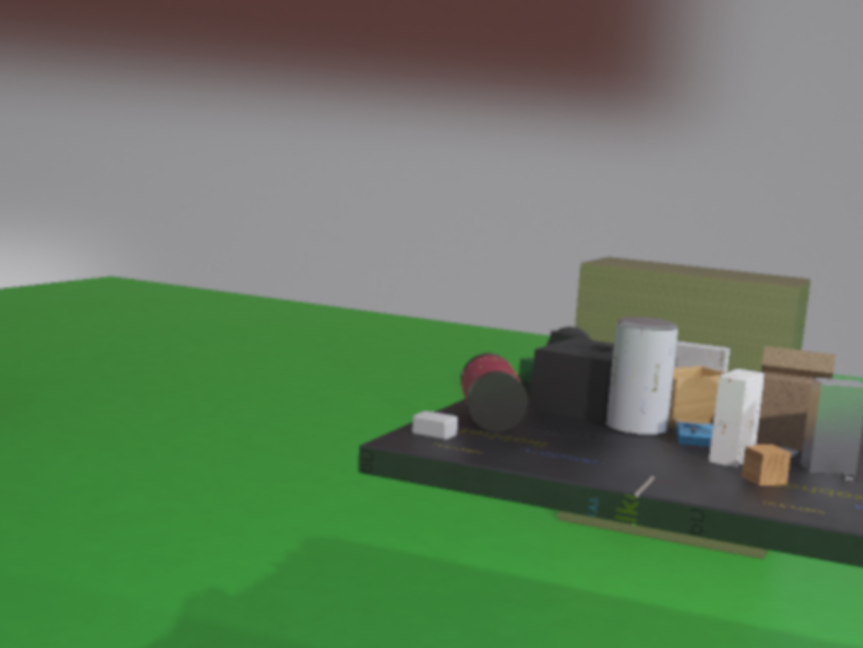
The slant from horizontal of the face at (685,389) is 89 deg.
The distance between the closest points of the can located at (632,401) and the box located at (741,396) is 0.080 m.
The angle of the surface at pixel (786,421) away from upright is 0 deg.
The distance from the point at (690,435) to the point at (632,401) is 0.071 m.
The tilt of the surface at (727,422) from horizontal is 90 deg.
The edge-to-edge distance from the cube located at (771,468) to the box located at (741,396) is 0.027 m.
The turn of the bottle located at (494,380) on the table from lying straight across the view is 87 deg.
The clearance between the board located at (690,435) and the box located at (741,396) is 0.022 m.
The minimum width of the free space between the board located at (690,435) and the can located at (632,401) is 0.012 m.
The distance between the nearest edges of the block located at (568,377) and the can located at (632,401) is 0.009 m.
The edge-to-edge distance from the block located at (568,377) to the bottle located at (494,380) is 0.019 m.
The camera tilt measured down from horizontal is 9 deg.
